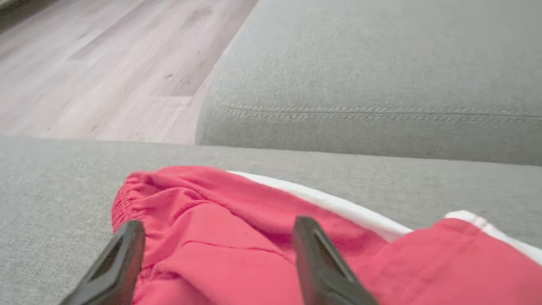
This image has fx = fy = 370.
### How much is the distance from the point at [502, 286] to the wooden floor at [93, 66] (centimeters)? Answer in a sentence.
The segment joining the point at [502, 286] and the wooden floor at [93, 66] has a length of 161.4 centimeters.

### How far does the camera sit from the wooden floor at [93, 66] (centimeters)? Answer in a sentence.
As far as I can tell, the wooden floor at [93, 66] is 148.1 centimeters from the camera.

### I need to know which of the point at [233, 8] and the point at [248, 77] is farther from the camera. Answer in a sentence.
Comparing how far the point at [233, 8] and the point at [248, 77] are from the camera, the farther is the point at [233, 8].

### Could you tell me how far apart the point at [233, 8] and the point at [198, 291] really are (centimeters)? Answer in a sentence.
In the real scene, the point at [233, 8] and the point at [198, 291] are separated by 186.3 centimeters, point to point.

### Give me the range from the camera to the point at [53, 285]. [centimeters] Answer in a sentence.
The point at [53, 285] lies at roughly 18.9 centimeters from the camera.

